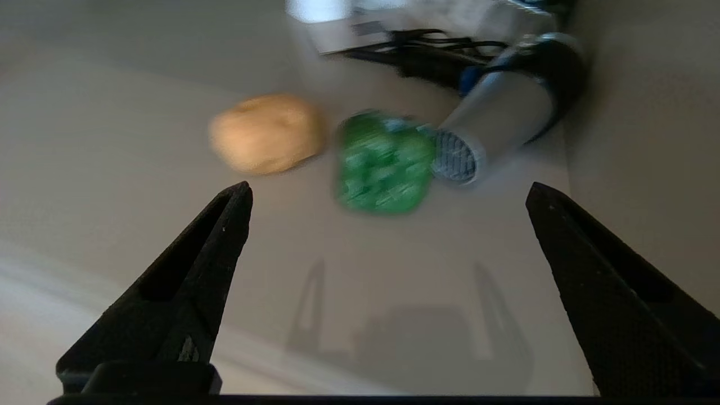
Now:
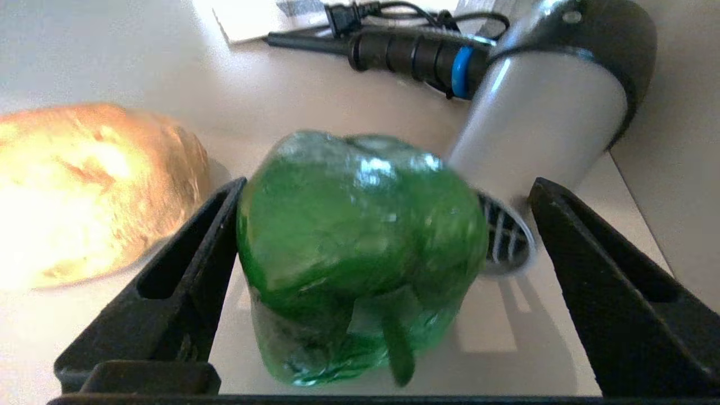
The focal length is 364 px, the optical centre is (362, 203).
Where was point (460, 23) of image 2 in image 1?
[477, 47]
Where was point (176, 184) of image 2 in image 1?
[315, 129]
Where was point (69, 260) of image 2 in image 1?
[271, 159]
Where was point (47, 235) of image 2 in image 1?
[265, 147]
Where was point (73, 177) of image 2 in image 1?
[277, 123]
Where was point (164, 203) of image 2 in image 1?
[308, 139]
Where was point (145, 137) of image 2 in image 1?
[303, 108]
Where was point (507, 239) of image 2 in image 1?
[472, 166]
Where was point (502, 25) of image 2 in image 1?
[502, 48]
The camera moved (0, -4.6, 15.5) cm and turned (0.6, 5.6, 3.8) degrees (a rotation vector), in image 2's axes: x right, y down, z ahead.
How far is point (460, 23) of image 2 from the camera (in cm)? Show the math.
In image 1: (477, 47)
Lens distortion: small
Without the rotation = (477, 47) rotated by (-0.6, -5.6, -3.8) degrees = (428, 49)
Disparity in x = 428 - 460 = -32 px
Pixels from centre = 428 - 362 = 66 px
Depth = (focal length * move right - pixels from centre * move ahead) / disparity = (364 * 0 - 66 * 15.5) / (-32) = (0 - 1023) / (-32) = -1023 / (-32) = 32.0 cm
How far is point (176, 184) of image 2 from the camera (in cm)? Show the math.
In image 1: (315, 129)
Lens distortion: small
Without the rotation = (315, 129) rotated by (-0.6, -5.6, -3.8) degrees = (274, 136)
Disparity in x = 274 - 176 = 98 px
Pixels from centre = 274 - 362 = -88 px
Depth = (focal length * move right - pixels from centre * move ahead) / disparity = (364 * 0 - (-88) * 15.5) / 98 = (0 - (-1364)) / 98 = 1364 / 98 = 13.9 cm
